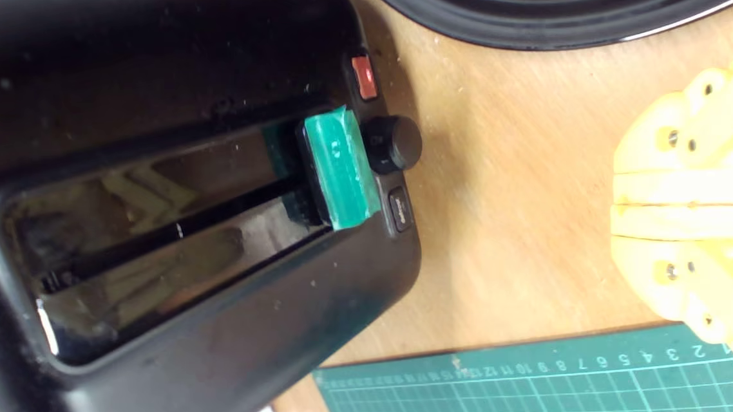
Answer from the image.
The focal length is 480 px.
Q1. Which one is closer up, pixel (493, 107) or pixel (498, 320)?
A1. pixel (493, 107)

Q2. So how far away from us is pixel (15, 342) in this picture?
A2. around 16.3 cm

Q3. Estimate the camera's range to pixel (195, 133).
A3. around 21.3 cm

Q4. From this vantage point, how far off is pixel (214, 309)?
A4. around 21.4 cm

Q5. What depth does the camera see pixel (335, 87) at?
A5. around 28.4 cm

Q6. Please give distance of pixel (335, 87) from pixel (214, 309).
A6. around 14.5 cm

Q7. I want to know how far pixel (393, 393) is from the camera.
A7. around 45.9 cm

